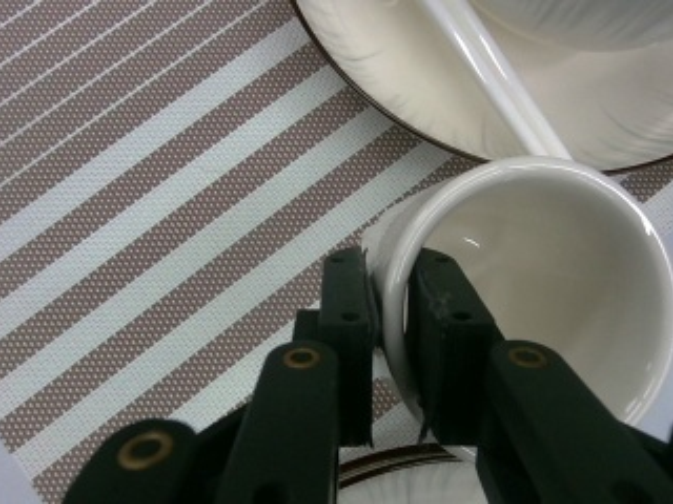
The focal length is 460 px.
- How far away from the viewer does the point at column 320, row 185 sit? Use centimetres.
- 16.6 centimetres.
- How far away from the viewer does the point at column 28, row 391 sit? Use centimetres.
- 15.7 centimetres.
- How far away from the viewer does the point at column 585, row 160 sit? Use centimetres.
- 14.9 centimetres.
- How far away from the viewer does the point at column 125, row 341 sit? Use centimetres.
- 15.9 centimetres.
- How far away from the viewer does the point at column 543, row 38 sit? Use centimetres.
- 12.9 centimetres.
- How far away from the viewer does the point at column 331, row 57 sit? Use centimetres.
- 13.7 centimetres.
